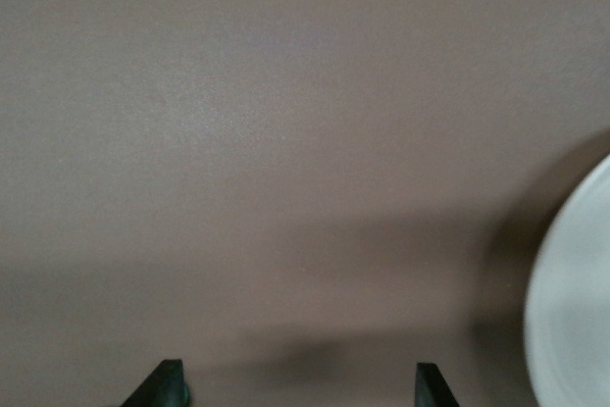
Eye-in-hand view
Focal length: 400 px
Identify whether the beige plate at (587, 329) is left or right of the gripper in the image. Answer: right
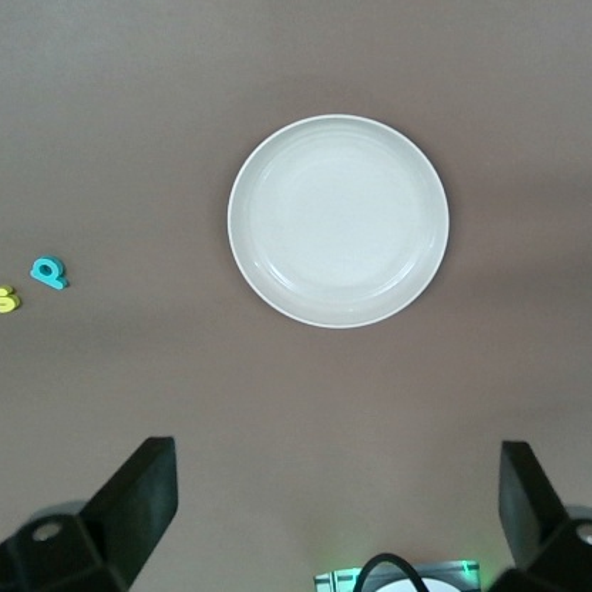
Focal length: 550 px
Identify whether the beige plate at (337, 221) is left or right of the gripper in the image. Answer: left
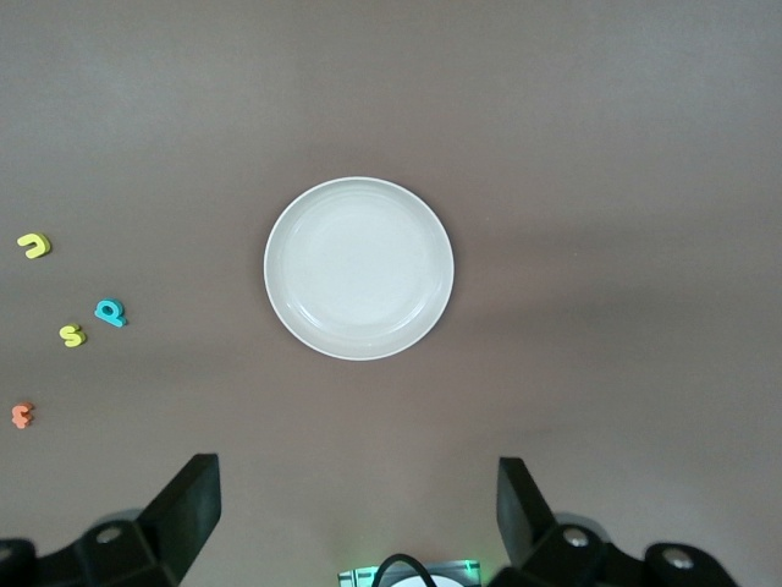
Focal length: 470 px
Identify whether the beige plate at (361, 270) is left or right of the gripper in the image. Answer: left
